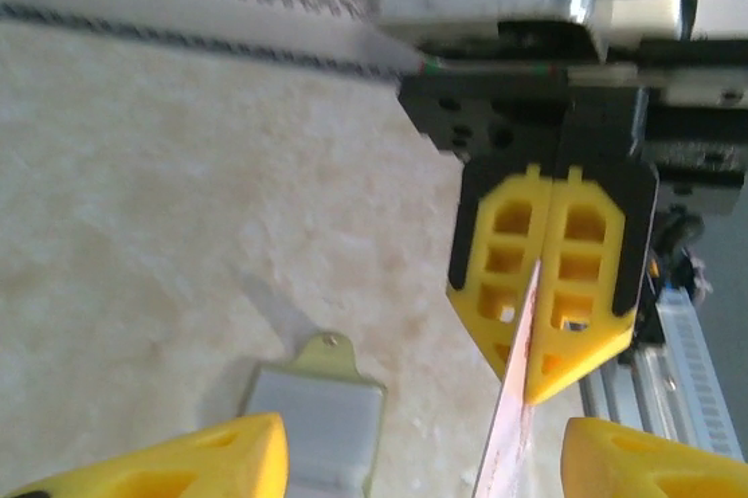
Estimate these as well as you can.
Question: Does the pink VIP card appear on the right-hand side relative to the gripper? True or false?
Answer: True

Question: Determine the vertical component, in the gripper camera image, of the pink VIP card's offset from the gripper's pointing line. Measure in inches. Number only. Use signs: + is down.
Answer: 1.4

